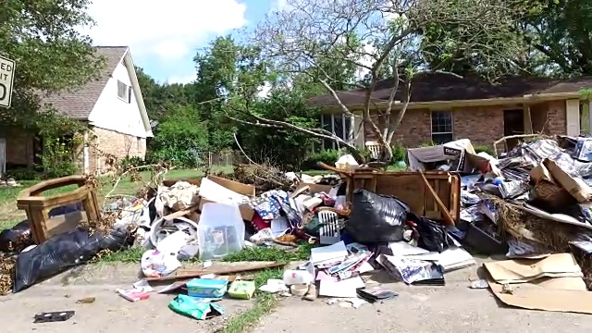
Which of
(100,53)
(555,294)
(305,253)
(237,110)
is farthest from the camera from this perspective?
(100,53)

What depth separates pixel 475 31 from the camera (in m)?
13.6

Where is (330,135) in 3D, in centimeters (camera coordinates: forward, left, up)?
(1476, -106, 95)

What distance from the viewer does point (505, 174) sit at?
6.58 meters

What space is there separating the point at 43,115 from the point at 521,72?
1944 centimetres

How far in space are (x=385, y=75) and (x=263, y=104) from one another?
5.51m

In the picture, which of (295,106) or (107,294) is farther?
(295,106)

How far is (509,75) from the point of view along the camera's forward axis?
811 inches

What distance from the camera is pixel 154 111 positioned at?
168 ft

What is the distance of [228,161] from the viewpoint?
22141 mm

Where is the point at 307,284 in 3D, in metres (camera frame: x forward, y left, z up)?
(4.72, -0.11, -1.15)

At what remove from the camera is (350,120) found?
61.7ft

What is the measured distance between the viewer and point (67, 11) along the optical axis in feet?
52.4

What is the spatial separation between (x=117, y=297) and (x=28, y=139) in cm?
1877

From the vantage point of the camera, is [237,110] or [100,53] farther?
[100,53]

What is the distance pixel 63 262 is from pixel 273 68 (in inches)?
386

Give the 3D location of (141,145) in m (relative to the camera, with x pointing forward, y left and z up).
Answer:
(27.81, 8.86, 1.20)

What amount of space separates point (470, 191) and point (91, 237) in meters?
4.72

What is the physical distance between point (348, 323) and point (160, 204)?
3445mm

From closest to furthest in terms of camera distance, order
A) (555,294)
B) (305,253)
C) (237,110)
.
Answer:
(555,294) → (305,253) → (237,110)

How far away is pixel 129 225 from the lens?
6.14m

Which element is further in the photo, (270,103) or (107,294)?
(270,103)

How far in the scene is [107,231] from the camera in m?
5.74
